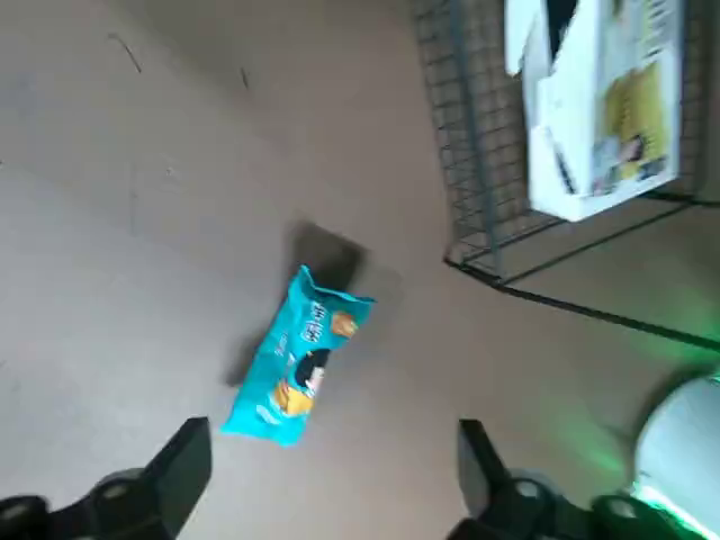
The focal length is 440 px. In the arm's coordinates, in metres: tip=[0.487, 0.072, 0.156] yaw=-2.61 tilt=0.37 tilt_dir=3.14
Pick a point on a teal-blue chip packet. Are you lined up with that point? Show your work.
Teal-blue chip packet: at (316, 321)
Spot straight below the gripper: (282, 300)
Offset right in the picture ≈ 0.016 m
Offset up in the picture ≈ -0.006 m
Picture right, in the arm's axes = (cos(yaw), sin(yaw)) = (cos(-2.61), sin(-2.61)) = (-0.862, -0.507)
Picture up, in the arm's axes = (-sin(yaw), cos(yaw)) = (0.507, -0.862)
Move = offset right × picture right + offset up × picture up = 0.016 × (-0.862, -0.507) + (-0.006) × (0.507, -0.862) = (-0.017, -0.003) m
Target = tip + move = (0.487, 0.072) + (-0.017, -0.003) = (0.470, 0.069) m
Length of the move = √((-0.017)² + (-0.003)²) = 0.017 m
Lined up (within 0.02 m)? 0.017 < 0.02, so yes
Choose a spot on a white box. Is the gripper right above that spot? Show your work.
White box: at (599, 62)
Spot straight below the gripper: (282, 300)
Offset right in the picture ≈ 0.176 m
Offset up in the picture ≈ 0.135 m
Picture right, in the arm's axes = (cos(yaw), sin(yaw)) = (cos(-2.61), sin(-2.61)) = (-0.862, -0.507)
Picture up, in the arm's axes = (-sin(yaw), cos(yaw)) = (0.507, -0.862)
Move = offset right × picture right + offset up × picture up = 0.176 × (-0.862, -0.507) + 0.135 × (0.507, -0.862) = (-0.083, -0.206) m
Target = tip + move = (0.487, 0.072) + (-0.083, -0.206) = (0.404, -0.134) m
Length of the move = √((-0.083)² + (-0.206)²) = 0.222 m
Lined up (within 0.02 m)? 0.222 ≥ 0.02, so no
